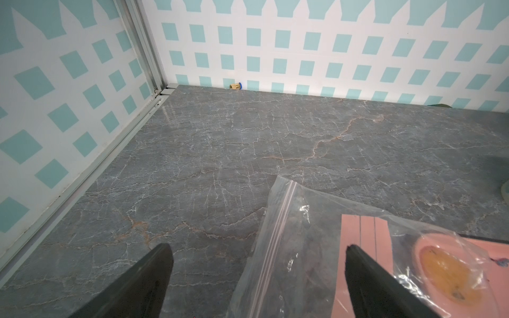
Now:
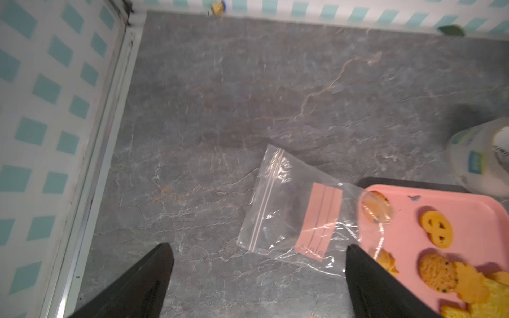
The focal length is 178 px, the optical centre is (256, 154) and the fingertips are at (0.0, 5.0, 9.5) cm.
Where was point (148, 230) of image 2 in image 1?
[89, 286]
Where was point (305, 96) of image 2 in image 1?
[316, 141]
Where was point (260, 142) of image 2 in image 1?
[267, 179]
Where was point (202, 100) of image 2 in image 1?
[209, 140]
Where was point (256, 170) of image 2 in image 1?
[262, 209]
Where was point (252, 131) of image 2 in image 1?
[259, 168]
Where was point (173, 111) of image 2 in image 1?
[177, 147]
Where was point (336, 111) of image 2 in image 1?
[352, 155]
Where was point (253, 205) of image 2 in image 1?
[256, 250]
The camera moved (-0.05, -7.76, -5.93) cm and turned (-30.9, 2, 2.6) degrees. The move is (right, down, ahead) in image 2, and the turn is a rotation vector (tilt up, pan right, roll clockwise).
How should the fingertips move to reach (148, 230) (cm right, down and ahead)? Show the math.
Match in image 1: (89, 286)
Lens distortion: small
Corrected for the turn = (89, 286) rotated by (30.9, -2, -2.6) degrees = (116, 179)
Parallax in y = 179 - 230 = -51 px
Pixels from centre = 179 - 154 = 25 px
Depth = (focal length * move down - pixels from centre * move ahead) / parallax = (178 * (-7.76) - 25 * (-5.93)) / (-51) = (-1381.28 - (-148.25)) / (-51) = -1233.03 / (-51) = 24.2 cm
Right of the camera ~ -14.7 cm
Down from the camera ~ 9.7 cm
From the fingertips = (right, down, depth) - fingertips = (-14.7, 9.7, 24.2) - (0.0, 5.0, 9.5) = (-14.7, 4.7, 14.7) cm
Between the fingers? no
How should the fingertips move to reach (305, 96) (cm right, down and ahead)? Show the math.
Match in image 1: (316, 141)
Lens distortion: small
Corrected for the turn = (316, 141) rotated by (30.9, -2, -2.6) degrees = (318, 26)
Parallax in y = 26 - 96 = -70 px
Pixels from centre = 26 - 154 = -128 px
Depth = (focal length * move down - pixels from centre * move ahead) / parallax = (178 * (-7.76) - (-128) * (-5.93)) / (-70) = (-1381.28 - 759.04) / (-70) = -2140.32 / (-70) = 30.6 cm
Right of the camera ~ 8.5 cm
Down from the camera ~ -9.3 cm
From the fingertips = (right, down, depth) - fingertips = (8.5, -9.3, 30.6) - (0.0, 5.0, 9.5) = (8.5, -14.3, 21.1) cm
Between the fingers? no
